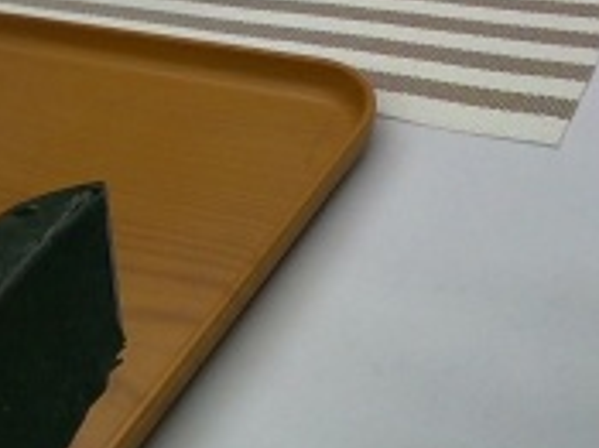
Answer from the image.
**What's the camera's distance to the spot at (x=11, y=288)?
1: 7.4 cm
2: 2.0 cm
3: 14.3 cm
4: 3.8 cm**
1

**What's the camera's distance to the spot at (x=395, y=22)?
1: 105.6 cm
2: 30.0 cm
3: 198.2 cm
4: 56.3 cm**
2

**What's the camera's distance to the spot at (x=320, y=206)?
1: 21.6 cm
2: 34.8 cm**
1

**What's the camera's distance to the spot at (x=278, y=316)?
1: 19.8 cm
2: 11.0 cm
3: 3.4 cm
4: 6.1 cm**
1

**What's the camera's distance to the spot at (x=412, y=206)?
1: 21.8 cm
2: 42.5 cm**
1

**What's the camera's distance to the spot at (x=364, y=319)?
1: 12.6 cm
2: 19.1 cm**
2

